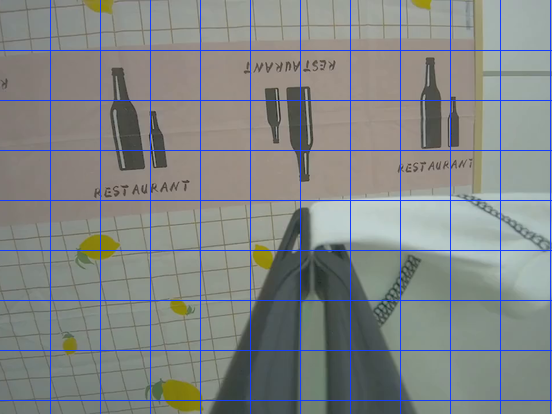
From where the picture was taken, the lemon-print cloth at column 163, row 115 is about 533mm away.
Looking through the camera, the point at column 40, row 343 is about 618mm away.
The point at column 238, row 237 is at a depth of 585mm.
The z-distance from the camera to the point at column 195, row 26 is 503mm.
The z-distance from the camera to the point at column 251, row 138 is 547mm.
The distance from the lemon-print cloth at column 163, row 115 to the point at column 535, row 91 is 805mm.
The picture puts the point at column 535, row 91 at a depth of 570mm.
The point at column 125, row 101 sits 525mm from the camera.
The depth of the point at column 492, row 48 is 546mm.
